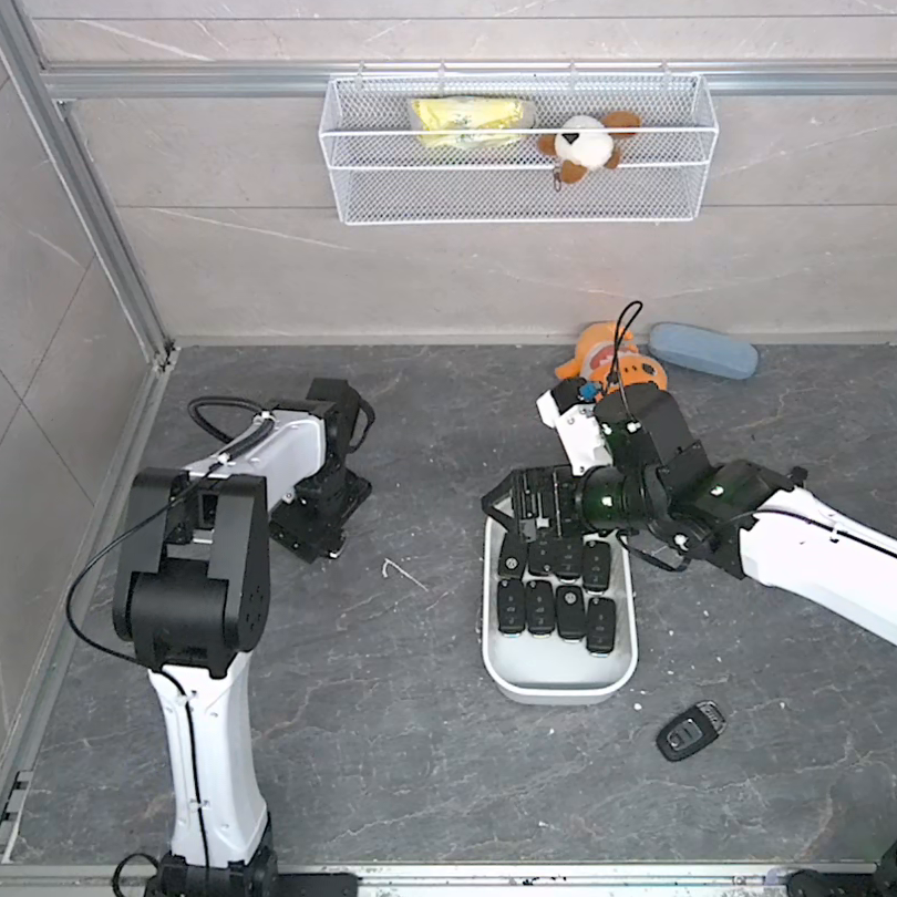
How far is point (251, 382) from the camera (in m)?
1.189
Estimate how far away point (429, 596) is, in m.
0.969
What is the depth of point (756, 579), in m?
0.599
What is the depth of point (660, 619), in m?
0.947
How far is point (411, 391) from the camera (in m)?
1.178
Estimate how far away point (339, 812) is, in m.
0.811
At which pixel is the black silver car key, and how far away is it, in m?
(683, 734), 0.846 m
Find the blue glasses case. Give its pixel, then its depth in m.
(703, 350), 1.179 m
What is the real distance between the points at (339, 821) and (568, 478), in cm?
42.1
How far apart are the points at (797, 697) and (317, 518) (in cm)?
56.8
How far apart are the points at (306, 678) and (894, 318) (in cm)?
99.8
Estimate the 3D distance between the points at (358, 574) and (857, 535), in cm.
61.9
